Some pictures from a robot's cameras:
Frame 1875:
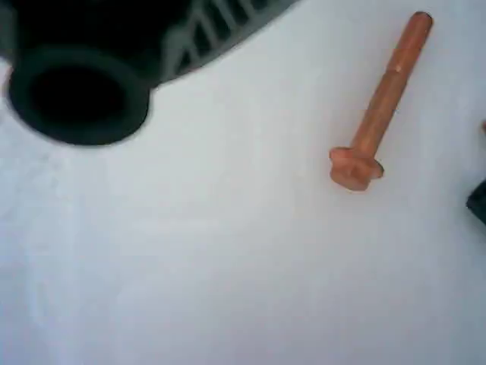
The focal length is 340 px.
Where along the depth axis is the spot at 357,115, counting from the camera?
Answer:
260 mm
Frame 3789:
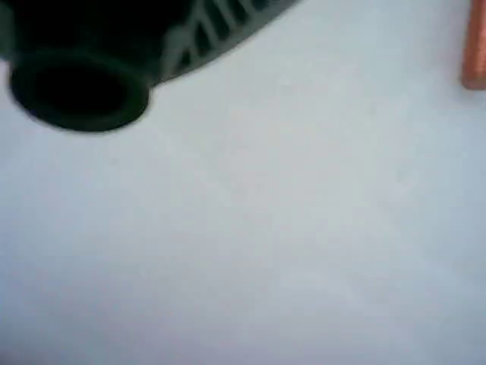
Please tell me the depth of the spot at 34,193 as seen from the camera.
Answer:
202 mm
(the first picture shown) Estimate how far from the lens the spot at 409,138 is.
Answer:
259 mm
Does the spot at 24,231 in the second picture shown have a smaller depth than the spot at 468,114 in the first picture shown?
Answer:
Yep
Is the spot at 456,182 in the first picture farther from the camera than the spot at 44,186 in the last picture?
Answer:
Yep
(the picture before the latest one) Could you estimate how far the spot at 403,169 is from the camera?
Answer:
260 mm
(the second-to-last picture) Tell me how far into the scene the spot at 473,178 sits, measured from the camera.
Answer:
258 mm
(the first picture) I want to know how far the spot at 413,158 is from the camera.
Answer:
260 mm
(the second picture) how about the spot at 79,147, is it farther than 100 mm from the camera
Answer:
Yep
